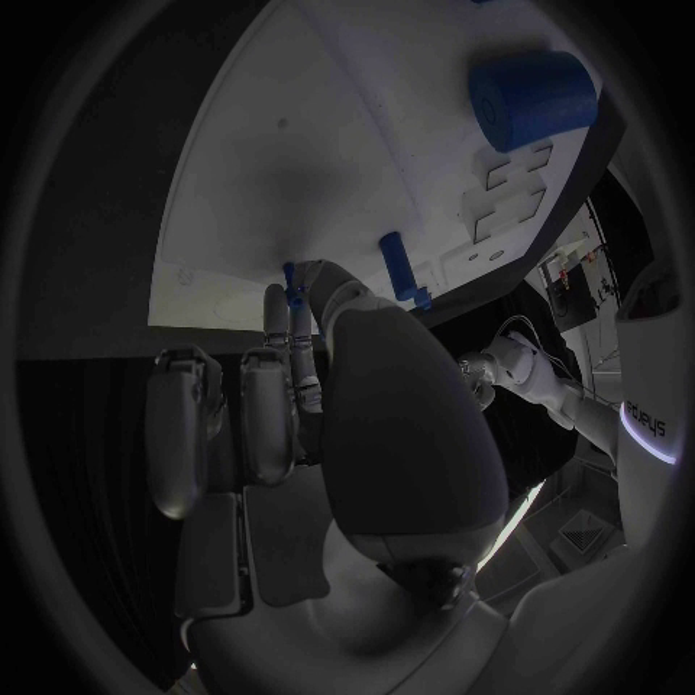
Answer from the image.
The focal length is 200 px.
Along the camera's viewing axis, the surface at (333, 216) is 3.8 inches out.
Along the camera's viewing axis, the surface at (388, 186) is 3.4 inches out.
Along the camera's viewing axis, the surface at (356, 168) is 2.9 inches out.
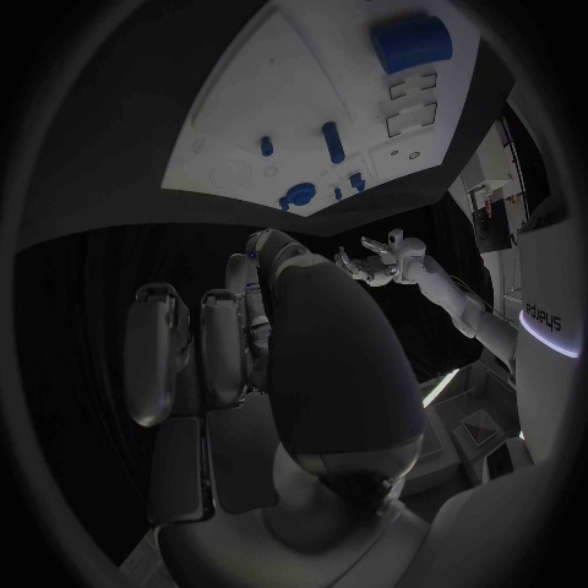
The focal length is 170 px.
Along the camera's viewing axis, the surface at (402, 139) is 6.8 inches out.
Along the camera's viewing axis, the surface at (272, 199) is 12.7 inches out.
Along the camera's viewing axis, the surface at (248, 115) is 4.5 inches out.
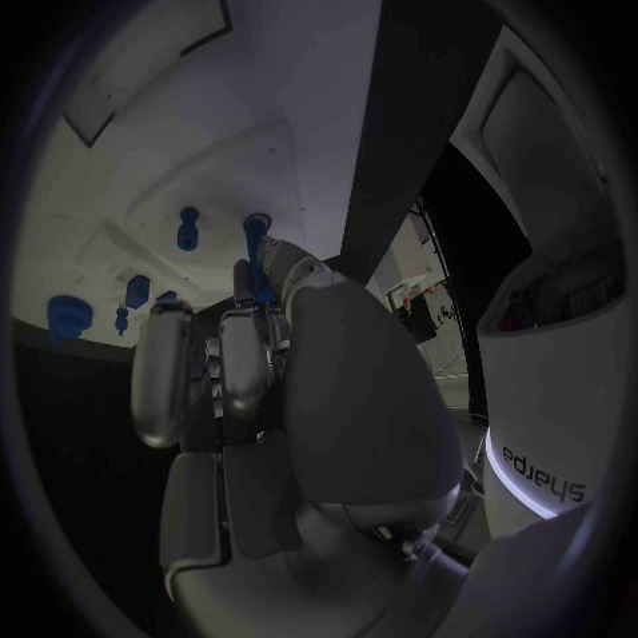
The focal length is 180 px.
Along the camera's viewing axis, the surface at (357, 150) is 4.2 inches out.
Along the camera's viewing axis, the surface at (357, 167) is 4.8 inches out.
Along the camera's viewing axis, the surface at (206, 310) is 9.2 inches out.
